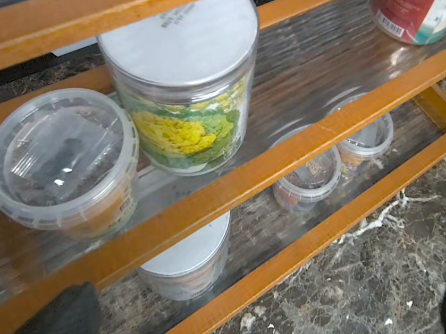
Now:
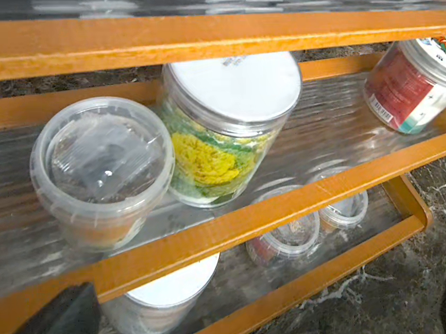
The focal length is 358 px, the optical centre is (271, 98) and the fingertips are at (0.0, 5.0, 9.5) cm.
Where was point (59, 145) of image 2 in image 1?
[17, 152]
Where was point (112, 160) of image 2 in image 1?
[70, 155]
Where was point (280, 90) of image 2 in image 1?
[235, 38]
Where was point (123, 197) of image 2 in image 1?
[84, 191]
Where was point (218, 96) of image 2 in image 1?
[158, 65]
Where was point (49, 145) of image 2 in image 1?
[6, 154]
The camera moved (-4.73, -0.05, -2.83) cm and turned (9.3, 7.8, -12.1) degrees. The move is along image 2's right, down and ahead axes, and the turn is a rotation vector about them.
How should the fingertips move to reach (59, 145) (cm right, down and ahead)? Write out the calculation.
Match in image 1: (17, 152)
Lens distortion: small
With the camera's turn undone = (17, 152) rotated by (-9.3, -7.8, 12.1) degrees = (-87, 154)
Parallax in x = -87 - 59 = -146 px
Pixels from centre = -87 - 271 = -358 px
Depth = (focal length · move right - pixels from centre · move ahead) / parallax = (358 · (-4.73) - (-358) · (-2.83)) / (-146) = (-1693.34 - 1013.14) / (-146) = -2706.48 / (-146) = 18.5 cm
Right of the camera = (x - centre x) · depth / focal length = (59 - 271) · 18.5 / 358 = -11.0 cm
Down from the camera = (y - centre y) · depth / focal length = (145 - 98) · 18.5 / 358 = 2.4 cm
Offset = (right, down, depth) - fingertips = (-11.0, 2.4, 18.5) - (0.0, 5.0, 9.5) = (-11.0, -2.6, 9.0) cm
Is that point where the fingertips would close? no
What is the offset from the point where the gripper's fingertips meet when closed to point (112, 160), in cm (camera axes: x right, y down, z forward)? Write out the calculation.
Match in image 1: (70, 155)
Lens distortion: small
With the camera's turn undone = (70, 155) rotated by (-9.3, -7.8, 12.1) degrees = (-23, 169)
Parallax in x = -23 - 112 = -135 px
Pixels from centre = -23 - 271 = -294 px
Depth = (focal length · move right - pixels from centre · move ahead) / parallax = (358 · (-4.73) - (-294) · (-2.83)) / (-135) = (-1693.34 - 832.02) / (-135) = -2525.36 / (-135) = 18.7 cm
Right of the camera = (x - centre x) · depth / focal length = (112 - 271) · 18.7 / 358 = -8.3 cm
Down from the camera = (y - centre y) · depth / focal length = (160 - 98) · 18.7 / 358 = 3.2 cm
Offset = (right, down, depth) - fingertips = (-8.3, 3.2, 18.7) - (0.0, 5.0, 9.5) = (-8.3, -1.8, 9.2) cm
Is that point where the fingertips would close? no
